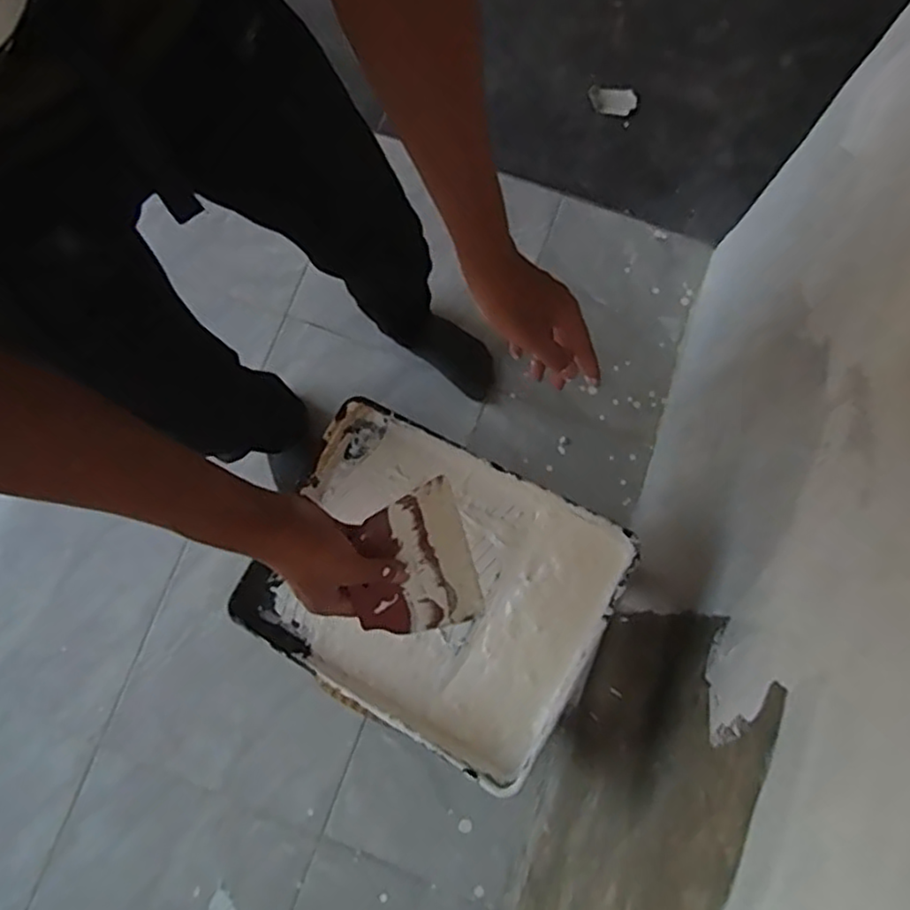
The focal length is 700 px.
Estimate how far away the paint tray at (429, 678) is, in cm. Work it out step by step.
Edges: (301, 491), (594, 661)
Real span ≈ 35.2 cm
Apparent span = √((594 − 301)² + (661 − 491)²) = 339 px
Depth = focal length × real span ÷ apparent span = 700 × 35.2 ÷ 339 = 72.7 cm
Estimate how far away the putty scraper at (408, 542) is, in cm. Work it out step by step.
Edges: (419, 486), (460, 624)
Real span ≈ 11.8 cm
Apparent span = √((460 − 419)² + (624 − 486)²) = 144 px
Depth = focal length × real span ÷ apparent span = 700 × 11.8 ÷ 144 = 57.4 cm
